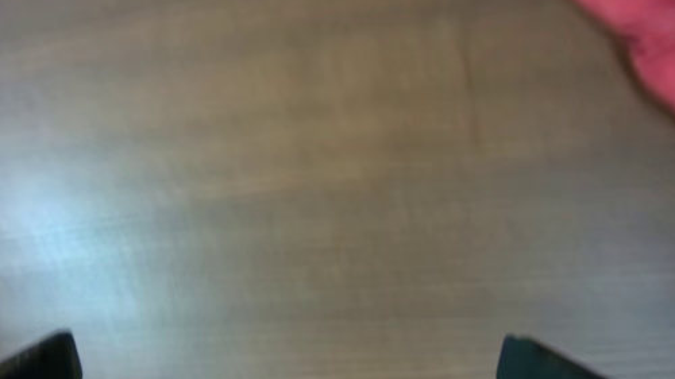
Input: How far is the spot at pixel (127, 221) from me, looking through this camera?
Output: Estimated at 28.6cm.
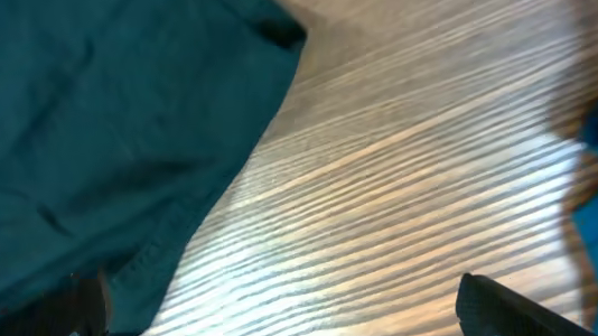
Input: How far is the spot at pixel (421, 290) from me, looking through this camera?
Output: Estimated at 23.1cm.
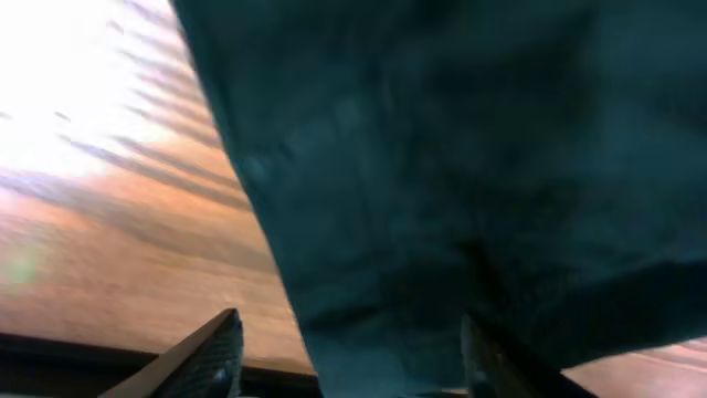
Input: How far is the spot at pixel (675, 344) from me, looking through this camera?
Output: Estimated at 23.5cm.
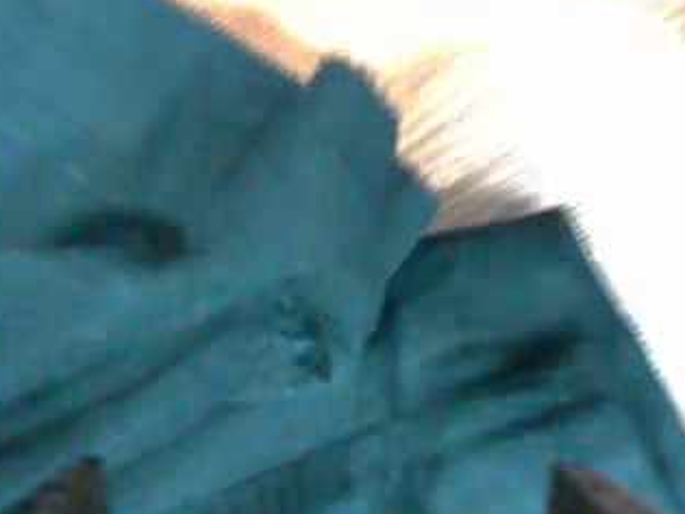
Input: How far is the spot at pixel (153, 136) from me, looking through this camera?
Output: Estimated at 17.6cm.
